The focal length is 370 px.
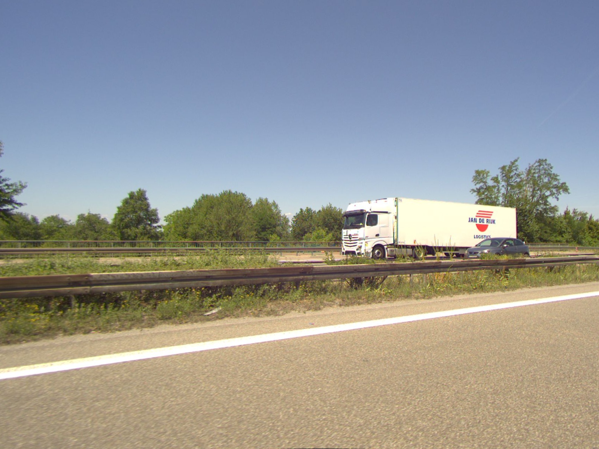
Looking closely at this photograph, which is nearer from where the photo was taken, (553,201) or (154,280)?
(154,280)

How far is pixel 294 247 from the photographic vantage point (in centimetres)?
2831

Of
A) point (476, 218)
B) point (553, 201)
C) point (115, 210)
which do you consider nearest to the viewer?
point (476, 218)

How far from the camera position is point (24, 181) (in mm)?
24911

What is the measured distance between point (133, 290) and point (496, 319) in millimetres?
6095

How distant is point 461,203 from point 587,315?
22.3 metres

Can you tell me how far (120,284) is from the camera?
611 cm

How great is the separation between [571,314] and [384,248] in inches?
684

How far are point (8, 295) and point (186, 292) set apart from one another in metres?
2.40

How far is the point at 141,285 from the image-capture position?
6240 millimetres

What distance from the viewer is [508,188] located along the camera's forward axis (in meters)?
53.5

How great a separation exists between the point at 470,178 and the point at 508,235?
30.3m

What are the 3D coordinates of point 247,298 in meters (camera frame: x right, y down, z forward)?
(-0.98, 1.35, 7.08)

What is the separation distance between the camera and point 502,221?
97.3 ft

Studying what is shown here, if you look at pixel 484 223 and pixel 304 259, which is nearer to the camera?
pixel 304 259

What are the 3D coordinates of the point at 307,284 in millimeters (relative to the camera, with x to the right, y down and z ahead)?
(177, 1248, 7939)

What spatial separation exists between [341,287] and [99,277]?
4.58m

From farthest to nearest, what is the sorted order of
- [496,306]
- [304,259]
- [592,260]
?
[592,260] → [304,259] → [496,306]

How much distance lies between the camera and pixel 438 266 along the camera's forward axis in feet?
32.0

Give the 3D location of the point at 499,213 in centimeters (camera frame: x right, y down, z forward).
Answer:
(1664, -88, 2952)

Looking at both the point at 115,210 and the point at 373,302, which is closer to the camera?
the point at 373,302

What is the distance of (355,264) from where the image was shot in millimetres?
8347

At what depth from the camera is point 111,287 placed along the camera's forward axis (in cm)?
600
